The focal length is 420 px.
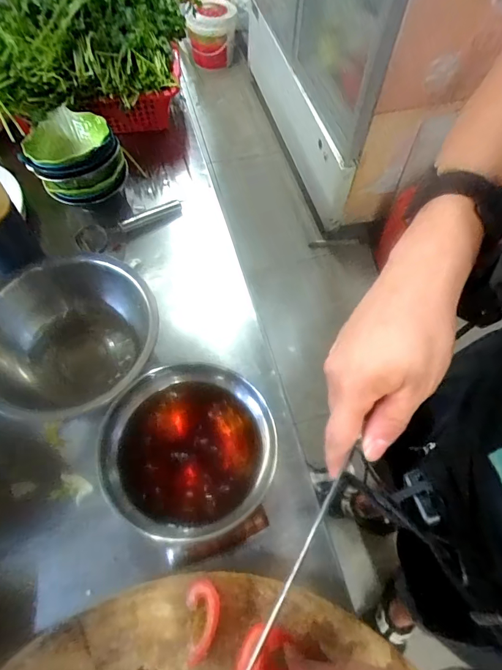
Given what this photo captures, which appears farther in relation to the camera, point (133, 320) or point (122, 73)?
point (122, 73)

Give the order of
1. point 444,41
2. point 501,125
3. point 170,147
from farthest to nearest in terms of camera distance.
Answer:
1. point 444,41
2. point 170,147
3. point 501,125

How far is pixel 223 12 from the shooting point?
2.00 metres

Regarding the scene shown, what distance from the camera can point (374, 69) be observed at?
1164 millimetres

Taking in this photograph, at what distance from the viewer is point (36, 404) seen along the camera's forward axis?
0.51 meters

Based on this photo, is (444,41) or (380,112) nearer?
(444,41)

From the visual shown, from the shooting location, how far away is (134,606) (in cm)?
35.6

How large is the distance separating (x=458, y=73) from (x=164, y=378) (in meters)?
1.30

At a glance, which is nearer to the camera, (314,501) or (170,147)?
(314,501)

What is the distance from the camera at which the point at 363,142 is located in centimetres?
133.8

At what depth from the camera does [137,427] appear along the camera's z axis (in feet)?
1.49

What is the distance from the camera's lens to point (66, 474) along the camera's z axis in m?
0.48

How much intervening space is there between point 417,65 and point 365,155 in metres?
0.28

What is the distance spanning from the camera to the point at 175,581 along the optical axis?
367 mm

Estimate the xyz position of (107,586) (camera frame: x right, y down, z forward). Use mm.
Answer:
(-146, 255, 430)

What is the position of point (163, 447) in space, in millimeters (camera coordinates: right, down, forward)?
(-93, 120, 448)

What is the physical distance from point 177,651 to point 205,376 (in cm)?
24.6

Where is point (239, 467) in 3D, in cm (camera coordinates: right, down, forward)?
(-1.2, 13.8, 44.0)

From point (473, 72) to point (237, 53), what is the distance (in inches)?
54.12

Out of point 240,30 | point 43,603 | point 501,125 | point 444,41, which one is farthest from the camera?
point 240,30

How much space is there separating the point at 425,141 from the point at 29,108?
1.21 m

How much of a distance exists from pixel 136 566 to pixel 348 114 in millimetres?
1308

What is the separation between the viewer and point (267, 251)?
1.71 m
